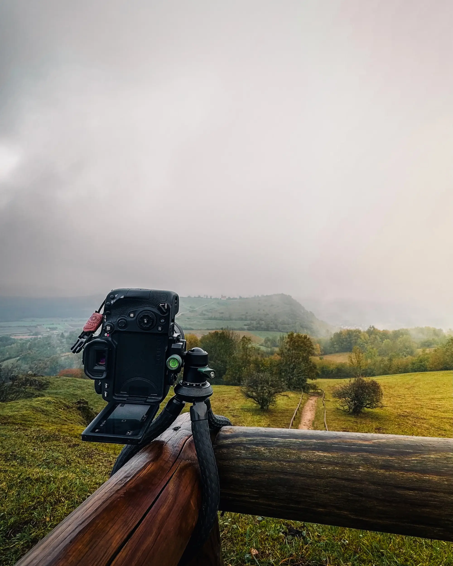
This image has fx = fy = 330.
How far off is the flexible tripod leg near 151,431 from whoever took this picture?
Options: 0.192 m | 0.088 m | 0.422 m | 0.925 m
0.422 m
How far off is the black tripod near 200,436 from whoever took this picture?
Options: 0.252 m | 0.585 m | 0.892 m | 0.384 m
0.384 m
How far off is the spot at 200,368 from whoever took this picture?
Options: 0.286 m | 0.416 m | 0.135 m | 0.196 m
0.416 m
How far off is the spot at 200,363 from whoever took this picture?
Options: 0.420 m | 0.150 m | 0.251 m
0.420 m
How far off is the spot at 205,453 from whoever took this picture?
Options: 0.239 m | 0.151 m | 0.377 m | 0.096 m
0.377 m
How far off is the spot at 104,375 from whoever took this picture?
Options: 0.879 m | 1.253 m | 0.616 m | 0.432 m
0.432 m
